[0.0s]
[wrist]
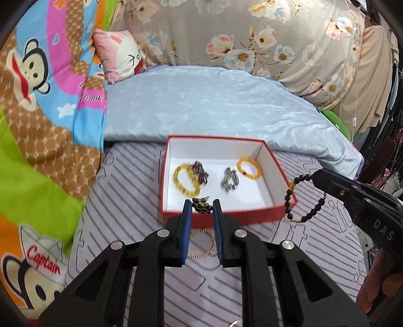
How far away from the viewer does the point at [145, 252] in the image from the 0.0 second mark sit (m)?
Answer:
0.062m
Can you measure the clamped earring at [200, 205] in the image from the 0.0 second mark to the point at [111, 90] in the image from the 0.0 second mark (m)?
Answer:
0.705m
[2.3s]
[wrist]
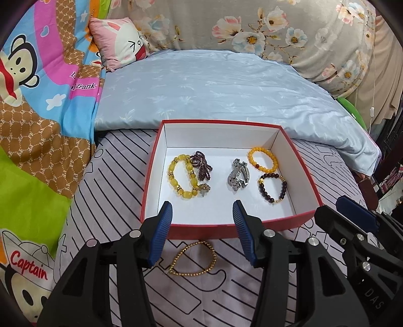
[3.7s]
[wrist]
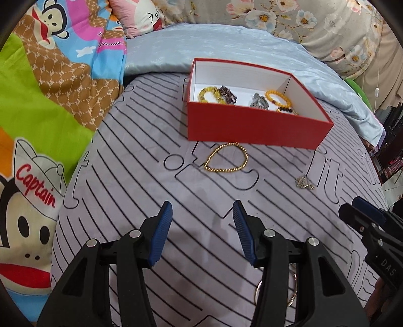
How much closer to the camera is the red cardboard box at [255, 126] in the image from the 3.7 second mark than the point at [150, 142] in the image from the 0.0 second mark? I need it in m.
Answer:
0.205m
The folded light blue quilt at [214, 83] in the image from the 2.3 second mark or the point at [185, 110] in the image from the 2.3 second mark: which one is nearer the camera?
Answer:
The point at [185, 110] in the image from the 2.3 second mark
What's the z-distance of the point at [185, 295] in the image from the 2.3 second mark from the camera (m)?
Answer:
0.138m
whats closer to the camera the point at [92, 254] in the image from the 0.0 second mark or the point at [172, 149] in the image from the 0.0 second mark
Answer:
The point at [92, 254] in the image from the 0.0 second mark
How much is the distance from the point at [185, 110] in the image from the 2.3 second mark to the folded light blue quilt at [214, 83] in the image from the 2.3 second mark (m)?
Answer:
0.213m
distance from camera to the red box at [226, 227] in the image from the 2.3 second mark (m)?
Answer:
0.146m
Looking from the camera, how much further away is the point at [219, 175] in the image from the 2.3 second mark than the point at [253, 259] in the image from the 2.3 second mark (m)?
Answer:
0.200m
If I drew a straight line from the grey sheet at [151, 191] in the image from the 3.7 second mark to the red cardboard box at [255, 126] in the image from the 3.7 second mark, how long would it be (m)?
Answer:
0.152m
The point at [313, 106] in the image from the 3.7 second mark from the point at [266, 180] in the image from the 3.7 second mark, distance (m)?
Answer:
0.183m
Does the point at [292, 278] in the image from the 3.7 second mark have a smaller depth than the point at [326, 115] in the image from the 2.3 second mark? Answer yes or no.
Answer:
Yes
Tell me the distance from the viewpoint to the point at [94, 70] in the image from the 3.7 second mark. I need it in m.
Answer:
0.276m
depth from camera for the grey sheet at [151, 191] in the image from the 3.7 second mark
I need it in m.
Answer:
0.172m
